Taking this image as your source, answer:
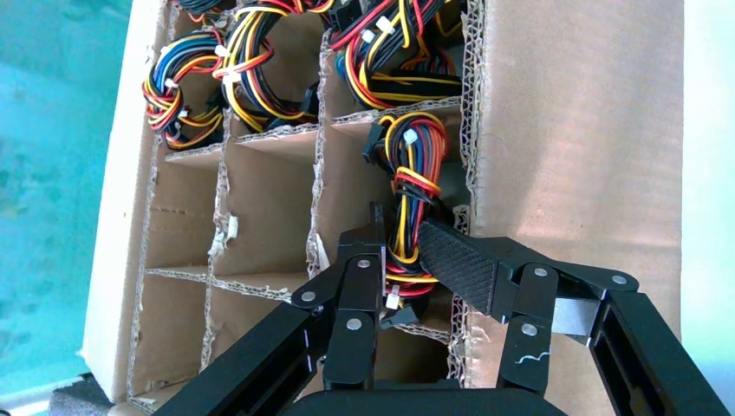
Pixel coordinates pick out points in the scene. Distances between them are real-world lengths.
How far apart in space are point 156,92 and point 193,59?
3.1 cm

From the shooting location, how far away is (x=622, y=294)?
0.345ft

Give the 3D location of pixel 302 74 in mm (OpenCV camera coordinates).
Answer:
(-46, -97, 266)

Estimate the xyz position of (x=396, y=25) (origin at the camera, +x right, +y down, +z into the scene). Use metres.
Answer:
(0.012, -0.082, 0.165)

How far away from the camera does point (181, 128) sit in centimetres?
26.3

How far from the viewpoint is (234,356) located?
0.291 feet

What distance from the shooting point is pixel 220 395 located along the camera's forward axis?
0.258 feet

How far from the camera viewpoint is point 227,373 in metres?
0.084

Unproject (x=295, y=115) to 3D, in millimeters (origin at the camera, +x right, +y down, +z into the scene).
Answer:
(-43, -57, 223)

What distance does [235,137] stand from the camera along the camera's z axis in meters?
0.233

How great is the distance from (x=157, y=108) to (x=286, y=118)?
0.090m

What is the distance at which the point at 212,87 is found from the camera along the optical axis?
11.14 inches

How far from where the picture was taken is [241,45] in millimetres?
209

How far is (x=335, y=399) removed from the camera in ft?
0.232

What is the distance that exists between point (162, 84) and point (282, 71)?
75 mm
